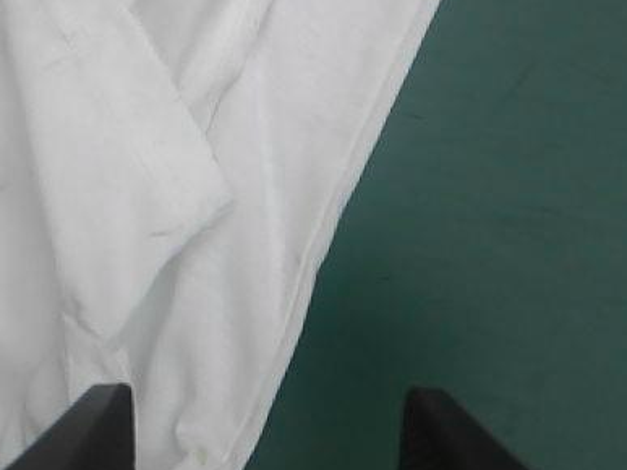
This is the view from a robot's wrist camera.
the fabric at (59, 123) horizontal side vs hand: Left.
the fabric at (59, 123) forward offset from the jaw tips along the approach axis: 16.2 centimetres.
